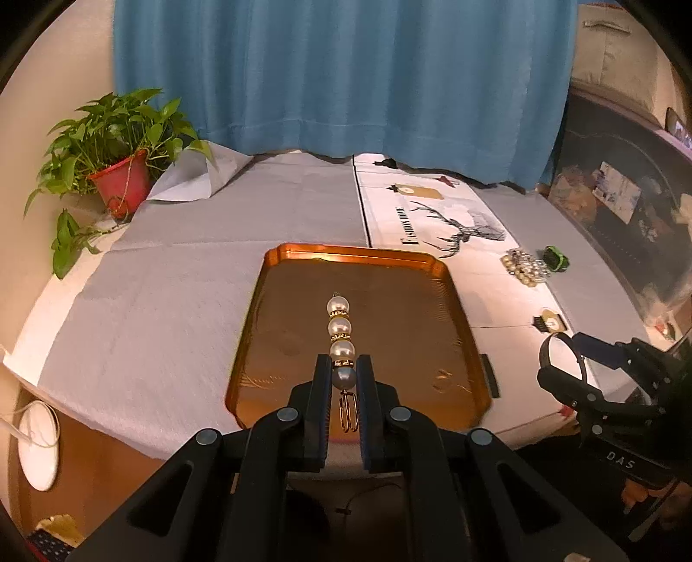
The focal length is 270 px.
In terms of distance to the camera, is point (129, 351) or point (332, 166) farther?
point (332, 166)

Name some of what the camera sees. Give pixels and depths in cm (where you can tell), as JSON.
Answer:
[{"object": "copper tray", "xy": [458, 302], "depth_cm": 31.5}, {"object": "potted plant", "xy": [118, 177]}, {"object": "blue curtain", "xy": [337, 73], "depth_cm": 45.9}, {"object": "pearl clip", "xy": [340, 328], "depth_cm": 13.1}]

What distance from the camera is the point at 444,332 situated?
0.298 metres

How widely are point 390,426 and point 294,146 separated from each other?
734 mm

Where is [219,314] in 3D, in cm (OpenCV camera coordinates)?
(-15.1, 2.6, 29.5)

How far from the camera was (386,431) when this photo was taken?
0.233 feet

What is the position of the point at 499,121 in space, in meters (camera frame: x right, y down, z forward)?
(0.393, -0.435, 0.484)

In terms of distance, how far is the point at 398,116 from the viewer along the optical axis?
22.04 inches

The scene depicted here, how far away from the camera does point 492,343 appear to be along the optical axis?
28.9 cm

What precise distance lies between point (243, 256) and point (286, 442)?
34.6 cm

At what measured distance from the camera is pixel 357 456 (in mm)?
201

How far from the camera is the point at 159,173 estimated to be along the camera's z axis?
457mm

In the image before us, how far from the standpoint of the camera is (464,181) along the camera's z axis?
2.184ft

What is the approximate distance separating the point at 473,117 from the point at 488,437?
2.378ft

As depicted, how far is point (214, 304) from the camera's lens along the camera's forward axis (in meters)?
0.305

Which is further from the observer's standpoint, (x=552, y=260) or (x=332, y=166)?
(x=332, y=166)

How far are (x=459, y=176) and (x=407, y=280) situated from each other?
0.537 metres

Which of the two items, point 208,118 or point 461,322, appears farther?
point 208,118
